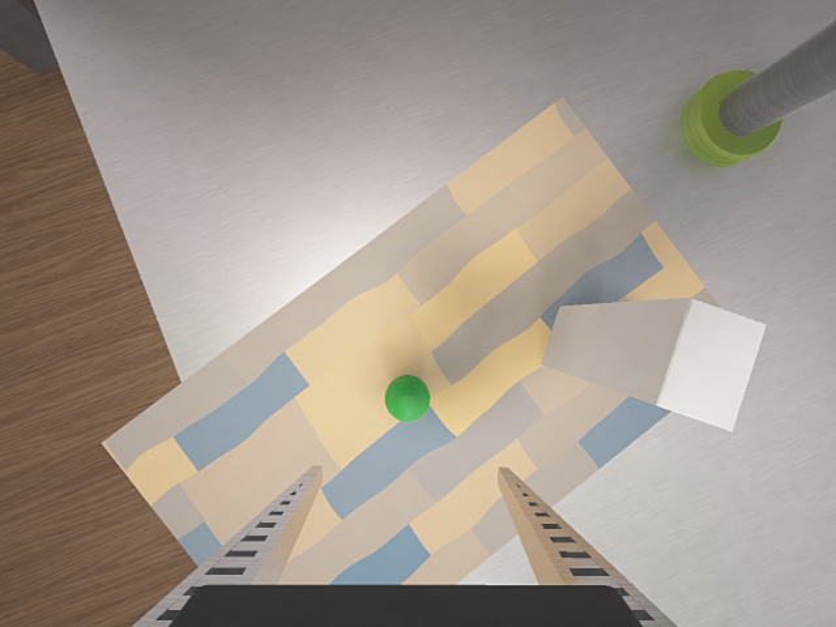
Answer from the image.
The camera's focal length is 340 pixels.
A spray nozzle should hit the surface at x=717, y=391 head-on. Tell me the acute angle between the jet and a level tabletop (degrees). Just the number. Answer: 90
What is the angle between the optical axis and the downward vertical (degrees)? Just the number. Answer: 2
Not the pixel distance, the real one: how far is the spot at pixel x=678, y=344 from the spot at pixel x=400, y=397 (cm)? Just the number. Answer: 20.1
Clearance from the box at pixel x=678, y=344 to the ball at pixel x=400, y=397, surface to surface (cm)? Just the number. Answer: 11.6
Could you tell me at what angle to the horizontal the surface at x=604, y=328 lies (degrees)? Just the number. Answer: 90
